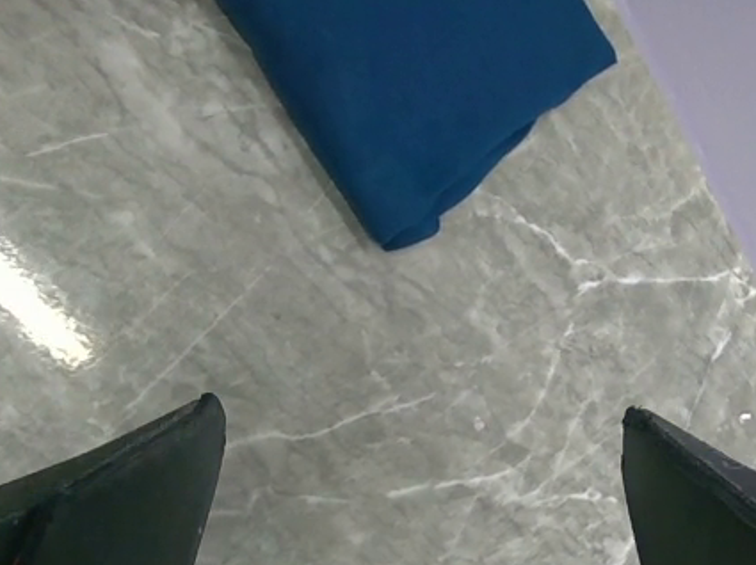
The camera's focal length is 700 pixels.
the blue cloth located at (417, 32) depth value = 33cm
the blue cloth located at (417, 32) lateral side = left
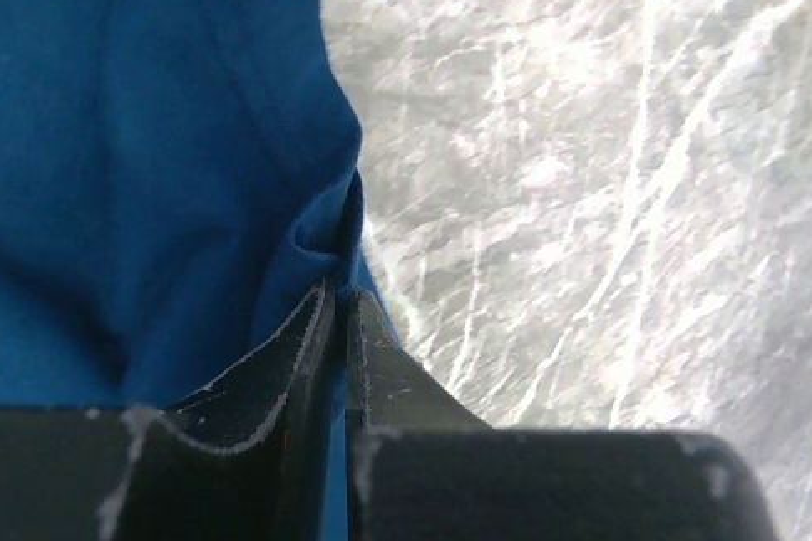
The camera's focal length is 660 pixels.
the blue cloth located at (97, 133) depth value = 16cm
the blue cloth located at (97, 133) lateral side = left
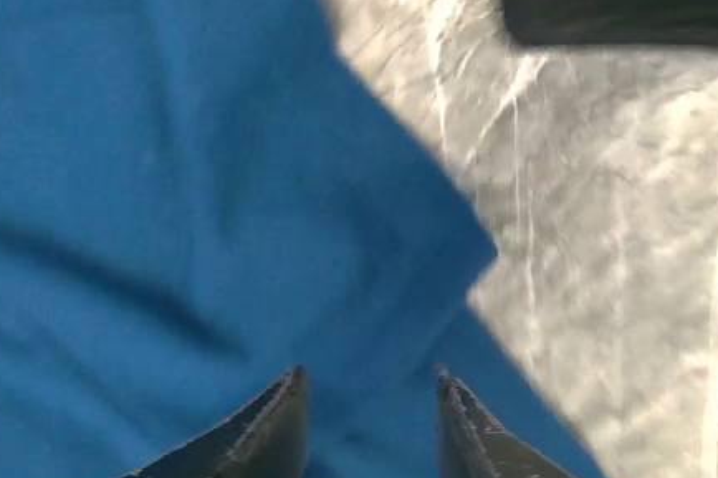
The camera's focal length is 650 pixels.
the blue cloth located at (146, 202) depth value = 21cm
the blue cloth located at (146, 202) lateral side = left
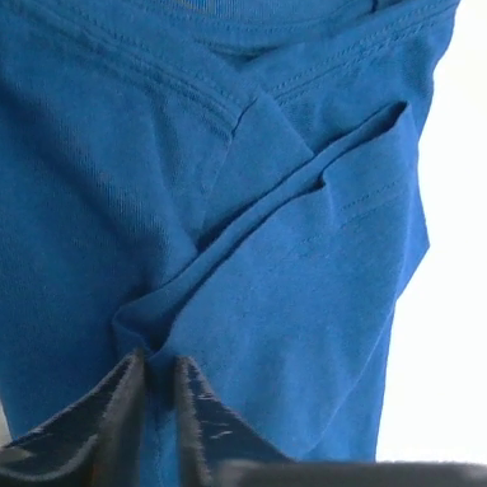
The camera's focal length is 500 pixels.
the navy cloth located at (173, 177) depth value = 15cm
